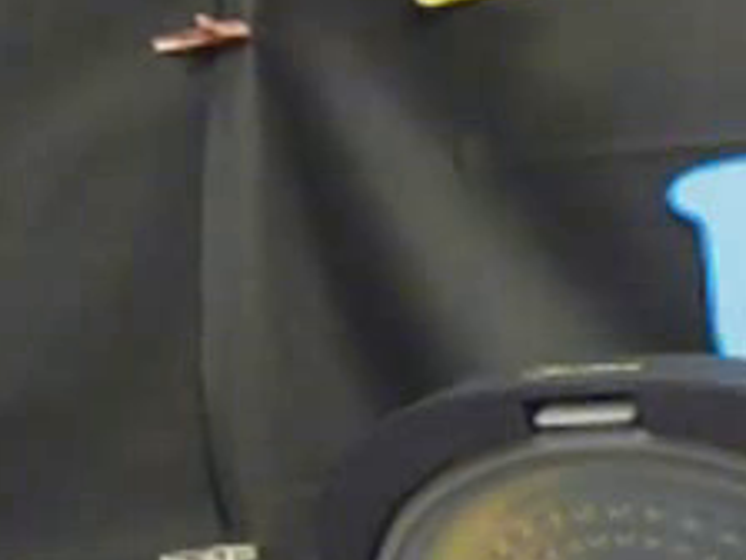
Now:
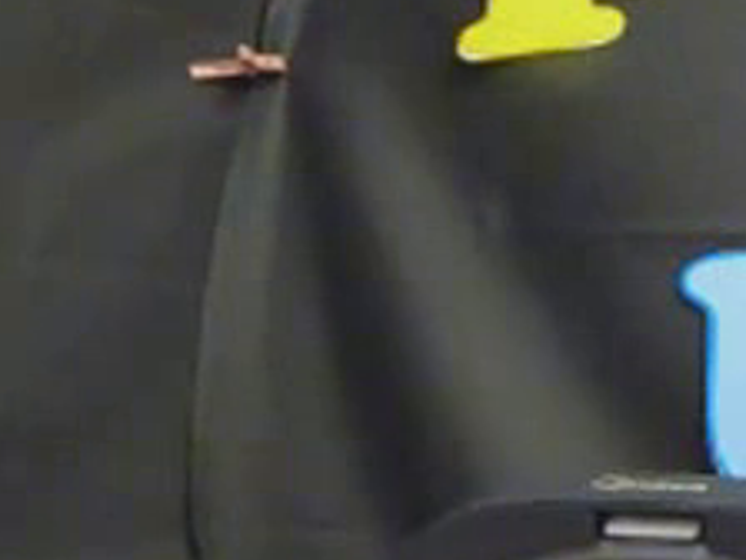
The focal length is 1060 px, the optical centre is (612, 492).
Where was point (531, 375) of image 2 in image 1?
[529, 309]
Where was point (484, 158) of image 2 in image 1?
[455, 97]
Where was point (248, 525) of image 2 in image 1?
[271, 484]
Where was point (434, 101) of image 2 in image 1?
[397, 48]
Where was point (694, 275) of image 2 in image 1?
[680, 189]
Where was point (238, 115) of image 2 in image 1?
[208, 83]
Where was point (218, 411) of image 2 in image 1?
[226, 381]
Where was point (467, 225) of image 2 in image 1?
[448, 166]
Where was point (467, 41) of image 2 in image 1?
out of view
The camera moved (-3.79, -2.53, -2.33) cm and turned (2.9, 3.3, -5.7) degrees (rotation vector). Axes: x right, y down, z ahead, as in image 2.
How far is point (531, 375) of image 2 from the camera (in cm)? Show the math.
Same point in image 1: (529, 309)
Lens distortion: too large to triangulate
Depth ~ 95.9 cm
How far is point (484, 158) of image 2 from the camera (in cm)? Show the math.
Same point in image 1: (455, 97)
Lens distortion: too large to triangulate
Depth ~ 93.8 cm
